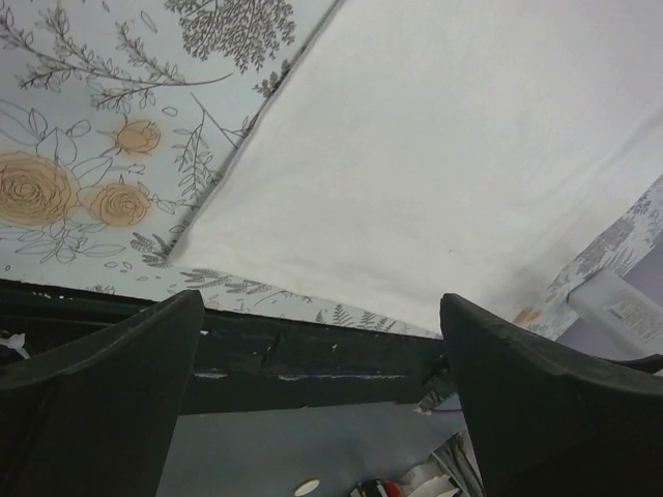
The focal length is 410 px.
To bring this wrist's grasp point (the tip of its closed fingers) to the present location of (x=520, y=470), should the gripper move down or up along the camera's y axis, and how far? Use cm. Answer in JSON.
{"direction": "down", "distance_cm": 3.1}

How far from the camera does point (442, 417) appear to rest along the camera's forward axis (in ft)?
2.432

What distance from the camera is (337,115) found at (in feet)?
0.779

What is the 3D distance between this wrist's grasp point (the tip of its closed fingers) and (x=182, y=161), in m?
0.118

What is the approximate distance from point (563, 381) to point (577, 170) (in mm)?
404

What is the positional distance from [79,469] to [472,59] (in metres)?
0.282

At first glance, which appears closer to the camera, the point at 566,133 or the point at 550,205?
the point at 566,133

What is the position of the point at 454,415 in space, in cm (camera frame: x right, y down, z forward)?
(25.0, 31.3, 77.3)

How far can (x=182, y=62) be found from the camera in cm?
18.5

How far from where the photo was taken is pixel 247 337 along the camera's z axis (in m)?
0.335

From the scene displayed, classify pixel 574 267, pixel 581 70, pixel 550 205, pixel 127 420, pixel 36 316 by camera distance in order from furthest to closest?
pixel 574 267
pixel 550 205
pixel 581 70
pixel 36 316
pixel 127 420

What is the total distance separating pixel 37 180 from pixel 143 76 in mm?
70

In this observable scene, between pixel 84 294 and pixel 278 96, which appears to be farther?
pixel 84 294

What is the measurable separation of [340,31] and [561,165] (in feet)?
0.927

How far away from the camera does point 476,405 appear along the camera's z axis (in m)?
0.115

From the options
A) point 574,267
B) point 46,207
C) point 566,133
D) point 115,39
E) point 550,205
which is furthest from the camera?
point 574,267

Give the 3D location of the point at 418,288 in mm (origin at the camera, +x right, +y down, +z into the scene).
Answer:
(94, 36, 403)

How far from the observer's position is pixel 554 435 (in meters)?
0.077

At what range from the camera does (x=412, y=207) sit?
321 mm

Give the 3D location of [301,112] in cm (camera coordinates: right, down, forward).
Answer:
(-1.2, -7.8, 22.6)

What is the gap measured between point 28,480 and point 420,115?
262 millimetres

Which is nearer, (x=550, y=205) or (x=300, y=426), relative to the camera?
(x=550, y=205)

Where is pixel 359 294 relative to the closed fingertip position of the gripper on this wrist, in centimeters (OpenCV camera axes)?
(3.4, 2.0, 21.5)

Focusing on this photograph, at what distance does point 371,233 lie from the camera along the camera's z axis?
0.316 meters

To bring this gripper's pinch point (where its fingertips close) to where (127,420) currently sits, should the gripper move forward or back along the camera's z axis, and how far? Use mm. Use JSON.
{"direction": "back", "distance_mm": 54}

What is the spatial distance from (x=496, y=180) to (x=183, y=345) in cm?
30.7

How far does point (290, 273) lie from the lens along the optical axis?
30.4 cm
